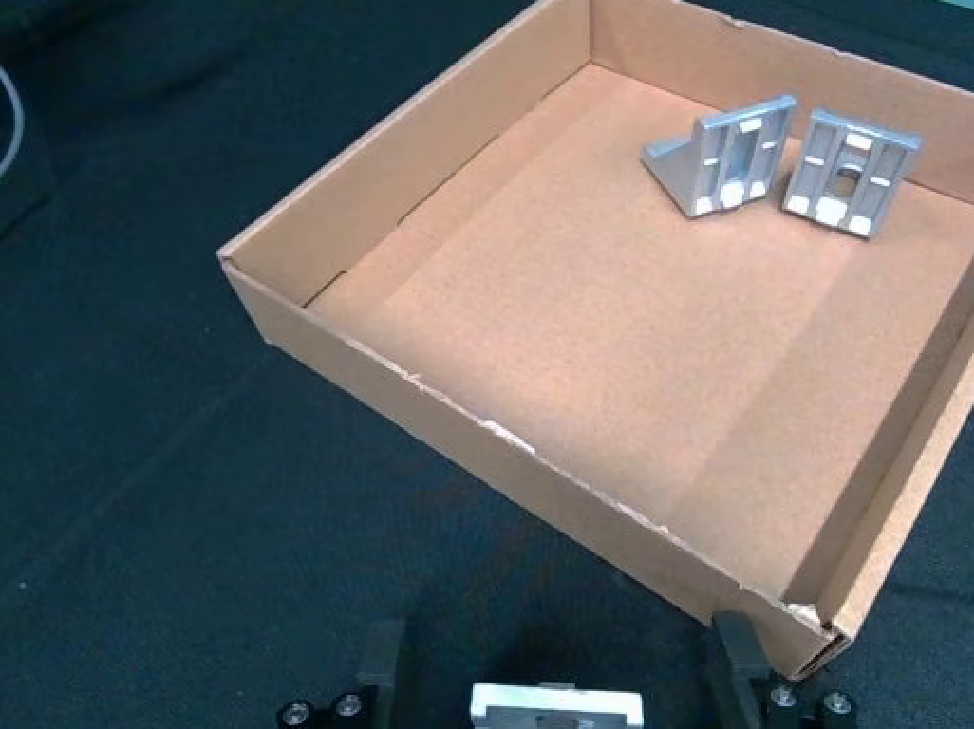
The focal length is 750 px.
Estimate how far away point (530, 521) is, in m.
0.218
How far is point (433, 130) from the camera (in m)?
0.278
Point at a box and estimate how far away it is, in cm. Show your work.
Position in the image: (728, 397)
Edge pixels: (387, 119), (965, 414)
Span in the image = √((965 - 387)² + (414 - 119)²) = 649 px
Physical span ≈ 19.9 cm
Distance from the camera = focal length · physical span / span in the image = 750 · 19.9 / 649 = 23.0 cm
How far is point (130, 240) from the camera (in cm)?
29.3
